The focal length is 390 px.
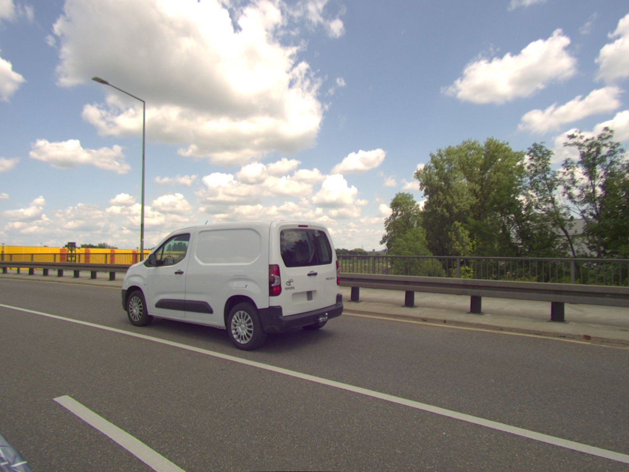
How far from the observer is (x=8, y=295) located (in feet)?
38.6

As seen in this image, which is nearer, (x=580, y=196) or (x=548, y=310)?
(x=548, y=310)

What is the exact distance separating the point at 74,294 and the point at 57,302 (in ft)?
6.74

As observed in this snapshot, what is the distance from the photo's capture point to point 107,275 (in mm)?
18043

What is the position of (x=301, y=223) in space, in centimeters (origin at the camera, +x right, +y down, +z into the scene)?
(-17, -15, 496)

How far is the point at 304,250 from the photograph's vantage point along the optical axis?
15.9 feet

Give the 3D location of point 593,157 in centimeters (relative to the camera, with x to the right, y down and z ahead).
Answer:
(2162, -595, 3146)

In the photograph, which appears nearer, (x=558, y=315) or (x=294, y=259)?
(x=294, y=259)

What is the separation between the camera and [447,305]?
8.72 m

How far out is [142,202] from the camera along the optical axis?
1899 centimetres

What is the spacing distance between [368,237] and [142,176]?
17119 millimetres

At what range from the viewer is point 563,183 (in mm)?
32583

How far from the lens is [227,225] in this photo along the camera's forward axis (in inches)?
228

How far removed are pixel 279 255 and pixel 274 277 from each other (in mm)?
295

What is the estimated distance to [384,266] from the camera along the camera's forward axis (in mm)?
5302

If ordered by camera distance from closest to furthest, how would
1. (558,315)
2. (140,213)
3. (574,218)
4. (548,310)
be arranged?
(558,315), (548,310), (140,213), (574,218)

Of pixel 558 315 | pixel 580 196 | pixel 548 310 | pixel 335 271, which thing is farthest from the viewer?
pixel 580 196

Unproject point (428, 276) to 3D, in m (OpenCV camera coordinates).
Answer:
(2.25, 0.79, 7.87)

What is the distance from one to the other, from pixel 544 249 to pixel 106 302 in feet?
118

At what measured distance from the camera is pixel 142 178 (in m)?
19.1

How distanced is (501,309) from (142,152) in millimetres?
17441

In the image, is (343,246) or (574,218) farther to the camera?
(574,218)

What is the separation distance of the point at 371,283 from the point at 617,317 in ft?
17.8
